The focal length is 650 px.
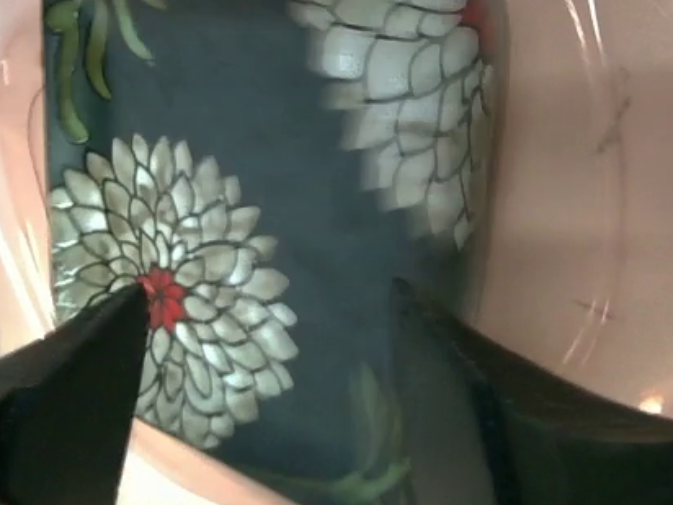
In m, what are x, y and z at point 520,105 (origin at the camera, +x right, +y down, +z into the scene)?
(0.055, -0.044, 0.194)

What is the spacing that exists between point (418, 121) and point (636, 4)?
6.4 cm

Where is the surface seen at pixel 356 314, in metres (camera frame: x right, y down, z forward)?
(0.007, 0.021, 0.220)

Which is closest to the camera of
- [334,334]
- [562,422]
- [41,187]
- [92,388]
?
[562,422]

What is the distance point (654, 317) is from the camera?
19.2cm

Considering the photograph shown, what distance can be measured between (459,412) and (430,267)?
0.382 feet

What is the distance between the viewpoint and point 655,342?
0.194m

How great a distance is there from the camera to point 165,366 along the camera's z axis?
271 millimetres

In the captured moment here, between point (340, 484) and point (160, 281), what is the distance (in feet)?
0.340

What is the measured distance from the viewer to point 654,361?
0.196 metres

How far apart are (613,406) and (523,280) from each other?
126 millimetres

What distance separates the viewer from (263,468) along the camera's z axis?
26.1cm

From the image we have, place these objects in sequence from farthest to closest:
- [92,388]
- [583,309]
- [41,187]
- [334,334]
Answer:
1. [41,187]
2. [334,334]
3. [583,309]
4. [92,388]

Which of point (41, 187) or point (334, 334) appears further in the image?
point (41, 187)

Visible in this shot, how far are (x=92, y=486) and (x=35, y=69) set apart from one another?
0.250 meters

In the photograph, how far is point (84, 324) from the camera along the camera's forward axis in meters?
0.112

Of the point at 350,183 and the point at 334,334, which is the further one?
the point at 334,334

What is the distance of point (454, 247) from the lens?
19.7 cm

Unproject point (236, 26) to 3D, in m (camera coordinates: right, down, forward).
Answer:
(-0.033, -0.073, 0.204)

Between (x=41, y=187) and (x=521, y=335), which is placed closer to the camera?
(x=521, y=335)

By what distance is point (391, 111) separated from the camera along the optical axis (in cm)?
19.3

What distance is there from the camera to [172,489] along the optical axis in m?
0.333

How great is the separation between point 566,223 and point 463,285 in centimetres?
3.5
